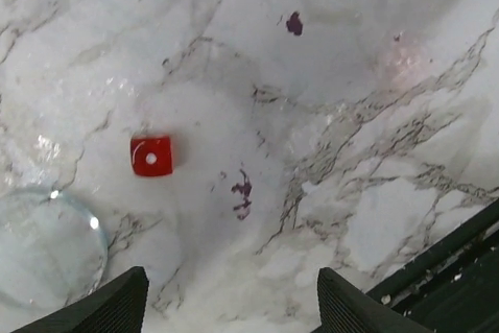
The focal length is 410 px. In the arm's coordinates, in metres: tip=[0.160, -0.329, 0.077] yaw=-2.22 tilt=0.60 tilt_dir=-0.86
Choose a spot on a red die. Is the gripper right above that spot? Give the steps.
Red die: pixel (149, 151)
Going straight down, the gripper lands at: (218, 227)
Error right in the image: about -0.031 m
Error up in the image: about 0.041 m
Image right, in the arm's axes = (cos(yaw), sin(yaw)) = (cos(-2.22), sin(-2.22)) = (-0.605, -0.797)
Image up, in the arm's axes = (-sin(yaw), cos(yaw)) = (0.797, -0.605)
Move = error right * image right + error up * image up = -0.031 * (-0.605, -0.797) + 0.041 * (0.797, -0.605) = (0.051, 0.000) m
Target = tip + move = (0.160, -0.329) + (0.051, 0.000) = (0.211, -0.329) m
Distance to move = sqrt(0.051^2 + 0.000^2) = 0.051 m
Lined up (within 0.02 m)? 0.051 >= 0.02, so no
